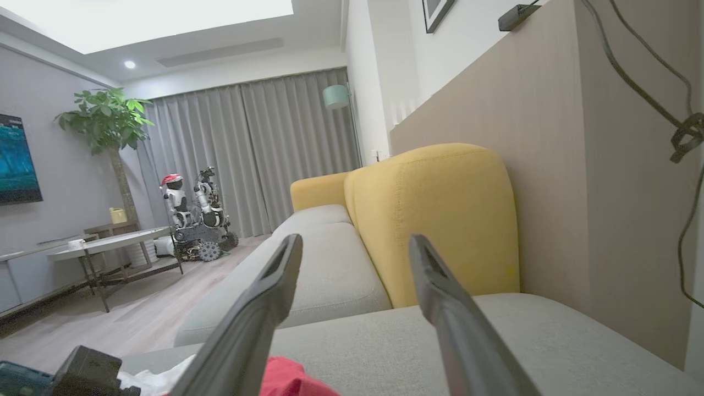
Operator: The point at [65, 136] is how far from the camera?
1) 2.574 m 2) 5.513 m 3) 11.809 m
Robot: 1)
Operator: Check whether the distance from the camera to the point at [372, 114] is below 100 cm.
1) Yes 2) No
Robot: 2)
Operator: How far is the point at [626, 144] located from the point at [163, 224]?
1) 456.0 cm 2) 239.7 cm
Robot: 1)
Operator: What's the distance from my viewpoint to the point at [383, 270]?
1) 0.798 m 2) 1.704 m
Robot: 1)
